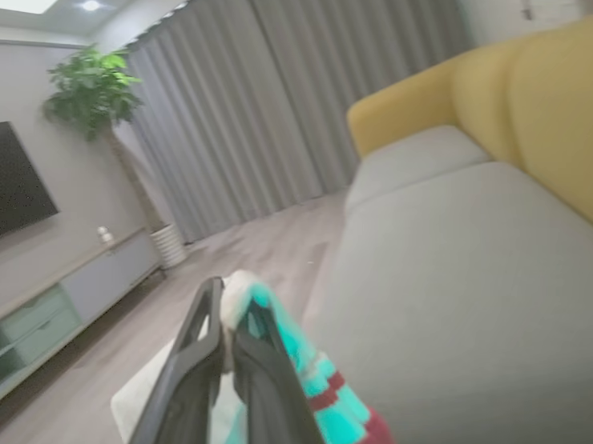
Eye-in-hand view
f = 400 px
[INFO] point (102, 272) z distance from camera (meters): 2.570
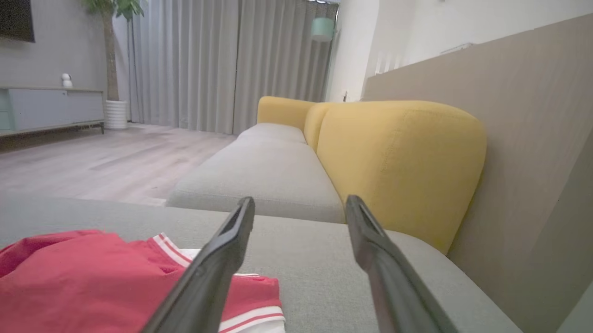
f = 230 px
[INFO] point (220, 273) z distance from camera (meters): 0.076
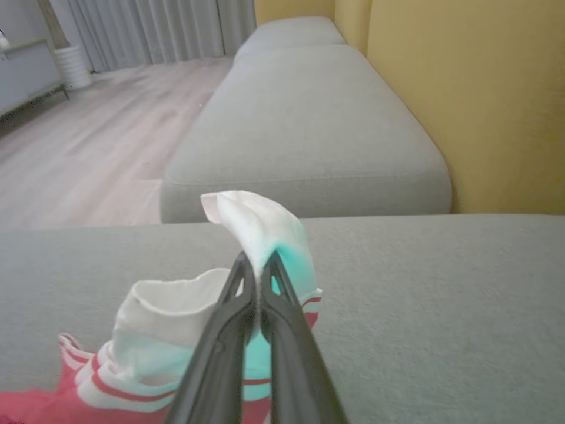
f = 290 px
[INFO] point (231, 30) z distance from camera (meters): 3.251
